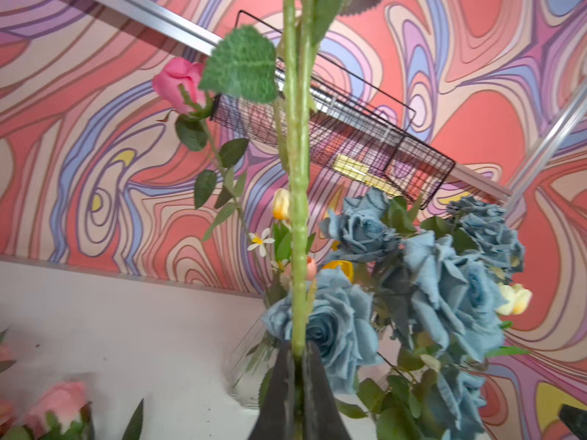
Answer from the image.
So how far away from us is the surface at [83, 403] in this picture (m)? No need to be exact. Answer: around 0.30 m
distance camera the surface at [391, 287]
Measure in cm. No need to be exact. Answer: around 25 cm
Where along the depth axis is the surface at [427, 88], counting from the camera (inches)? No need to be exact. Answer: around 21 in
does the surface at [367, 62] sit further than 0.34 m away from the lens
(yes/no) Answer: yes
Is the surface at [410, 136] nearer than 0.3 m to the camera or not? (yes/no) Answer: no
